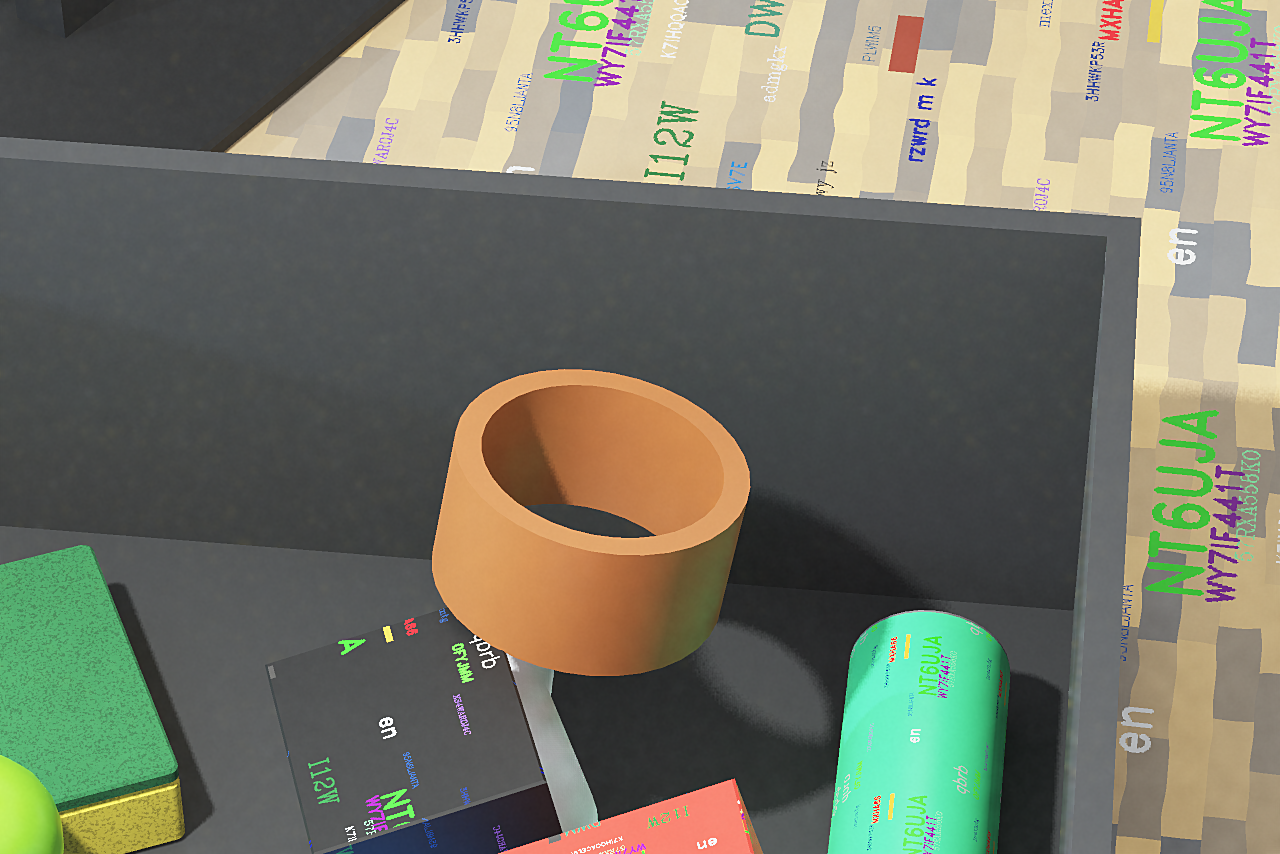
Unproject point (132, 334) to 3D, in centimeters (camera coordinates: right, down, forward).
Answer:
(-17.0, -3.1, 144.5)

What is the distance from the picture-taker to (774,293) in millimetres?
1400

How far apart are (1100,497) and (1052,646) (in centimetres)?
19.7

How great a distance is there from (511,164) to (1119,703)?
360 mm

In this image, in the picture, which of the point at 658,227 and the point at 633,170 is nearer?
the point at 658,227

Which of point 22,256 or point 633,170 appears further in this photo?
point 633,170

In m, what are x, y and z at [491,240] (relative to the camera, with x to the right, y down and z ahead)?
(-0.048, -0.061, 1.399)

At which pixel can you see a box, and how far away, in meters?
[411, 743], 1.295 meters

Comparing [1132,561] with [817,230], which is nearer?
[817,230]

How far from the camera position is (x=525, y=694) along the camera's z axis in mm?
1367

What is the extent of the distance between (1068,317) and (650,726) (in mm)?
197

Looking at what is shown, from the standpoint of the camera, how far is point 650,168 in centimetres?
166.5

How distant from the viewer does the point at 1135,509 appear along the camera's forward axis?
152.1 cm

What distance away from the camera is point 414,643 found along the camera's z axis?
1328 mm

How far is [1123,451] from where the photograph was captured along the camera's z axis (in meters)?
1.292

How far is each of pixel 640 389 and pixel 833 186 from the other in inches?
12.56

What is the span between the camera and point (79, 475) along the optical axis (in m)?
1.492

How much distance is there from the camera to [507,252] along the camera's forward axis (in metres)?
1.401
